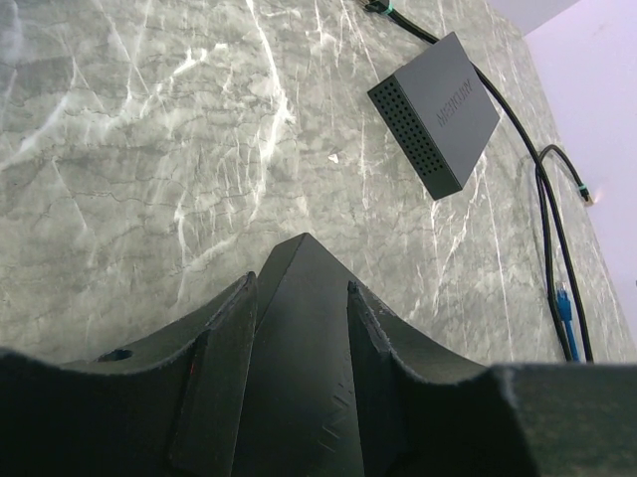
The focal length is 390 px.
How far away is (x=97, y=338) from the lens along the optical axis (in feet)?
0.430

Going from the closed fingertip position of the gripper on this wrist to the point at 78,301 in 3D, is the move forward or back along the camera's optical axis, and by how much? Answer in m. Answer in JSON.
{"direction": "back", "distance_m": 0.019}

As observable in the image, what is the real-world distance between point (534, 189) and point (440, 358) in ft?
1.618

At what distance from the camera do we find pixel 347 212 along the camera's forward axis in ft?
0.773

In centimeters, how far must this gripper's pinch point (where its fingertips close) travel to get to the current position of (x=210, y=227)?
5.2

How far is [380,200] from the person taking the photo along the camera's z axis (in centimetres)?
26.1

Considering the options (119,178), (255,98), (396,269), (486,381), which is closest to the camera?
(486,381)

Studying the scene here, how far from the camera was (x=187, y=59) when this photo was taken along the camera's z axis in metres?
0.188

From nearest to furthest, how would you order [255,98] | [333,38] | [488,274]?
[255,98], [333,38], [488,274]

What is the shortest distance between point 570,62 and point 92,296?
2.691 feet

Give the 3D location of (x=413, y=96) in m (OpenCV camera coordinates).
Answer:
(0.069, -0.104, 0.279)

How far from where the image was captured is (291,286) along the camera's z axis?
166 millimetres

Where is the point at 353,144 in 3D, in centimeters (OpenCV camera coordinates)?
(2.4, -6.4, 25.8)

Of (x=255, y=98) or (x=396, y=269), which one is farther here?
(x=396, y=269)

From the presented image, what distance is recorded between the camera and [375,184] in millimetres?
262

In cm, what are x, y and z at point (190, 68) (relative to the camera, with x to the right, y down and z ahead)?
(-6.1, -8.4, 18.7)

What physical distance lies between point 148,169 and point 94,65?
47 millimetres

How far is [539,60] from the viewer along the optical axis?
2.312 ft

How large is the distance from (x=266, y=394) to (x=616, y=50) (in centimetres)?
79.2

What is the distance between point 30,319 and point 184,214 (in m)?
0.066

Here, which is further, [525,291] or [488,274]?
[525,291]

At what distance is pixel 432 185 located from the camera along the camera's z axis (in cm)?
30.2

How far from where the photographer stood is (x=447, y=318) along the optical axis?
0.907 ft

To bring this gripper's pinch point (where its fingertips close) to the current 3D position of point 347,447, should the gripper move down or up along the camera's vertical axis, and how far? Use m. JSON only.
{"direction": "down", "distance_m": 0.067}

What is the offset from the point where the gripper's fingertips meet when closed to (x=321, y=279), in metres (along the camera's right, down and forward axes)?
(0.008, 0.000, 0.030)

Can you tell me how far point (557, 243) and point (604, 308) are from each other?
15.5 cm

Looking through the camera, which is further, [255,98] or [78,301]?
[255,98]
